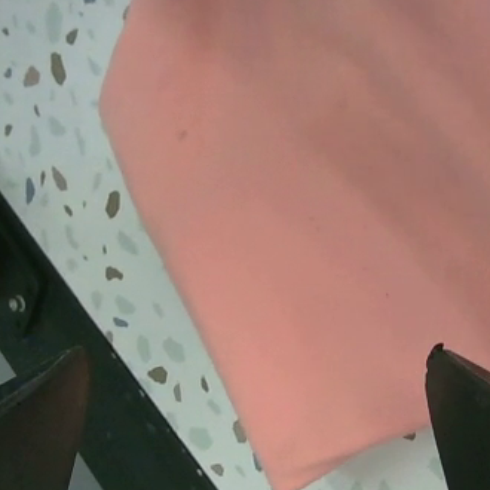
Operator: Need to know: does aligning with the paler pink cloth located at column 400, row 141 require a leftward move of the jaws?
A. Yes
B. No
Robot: B.
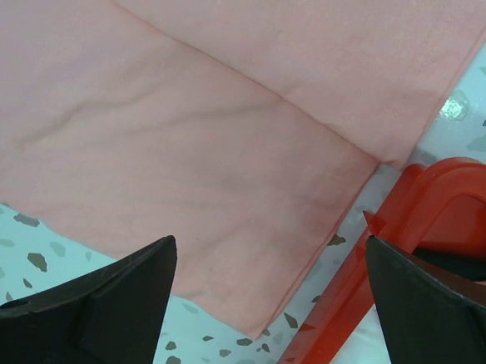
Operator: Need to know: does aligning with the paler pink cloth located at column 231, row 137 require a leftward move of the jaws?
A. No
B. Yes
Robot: B.
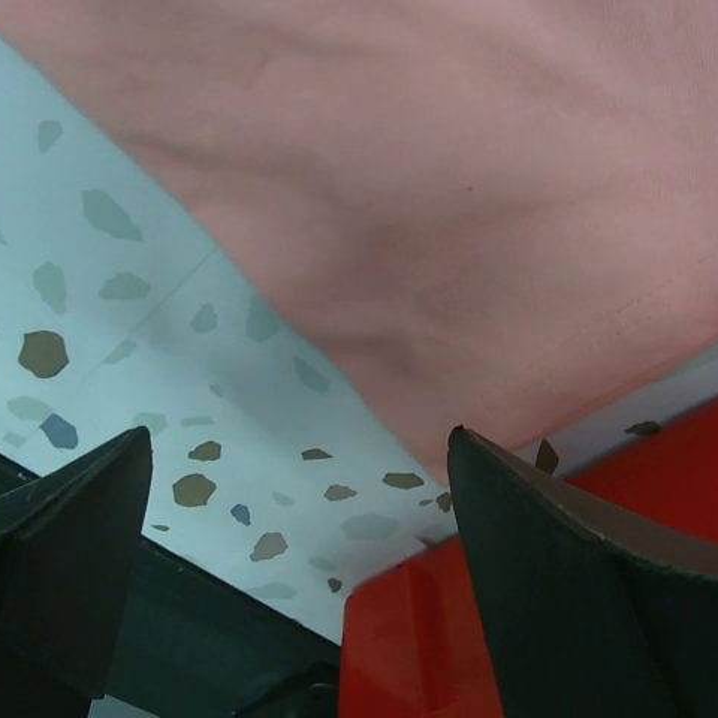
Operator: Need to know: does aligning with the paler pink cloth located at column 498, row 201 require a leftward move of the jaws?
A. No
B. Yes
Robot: A.
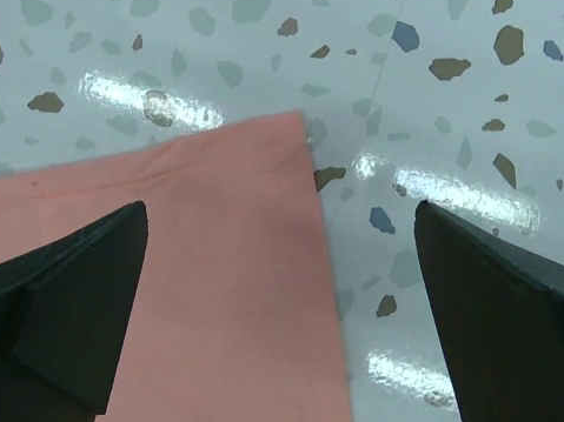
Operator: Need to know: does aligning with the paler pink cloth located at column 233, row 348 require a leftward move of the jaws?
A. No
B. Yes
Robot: B.
